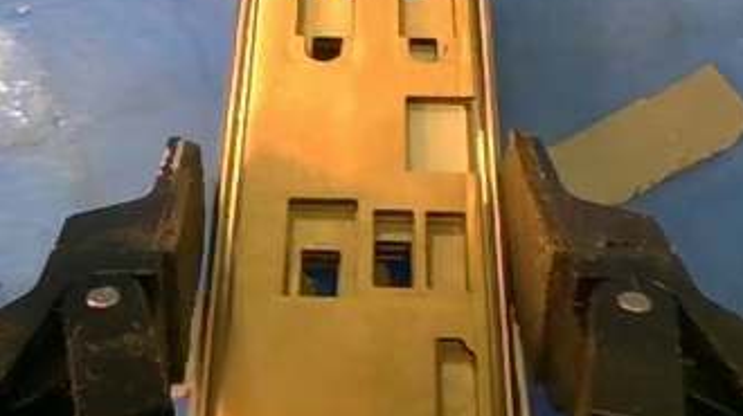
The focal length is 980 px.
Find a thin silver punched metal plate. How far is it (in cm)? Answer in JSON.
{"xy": [374, 279], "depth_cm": 15.3}
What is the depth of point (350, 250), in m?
0.154
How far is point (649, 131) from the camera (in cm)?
17.9
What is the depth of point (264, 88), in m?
0.171
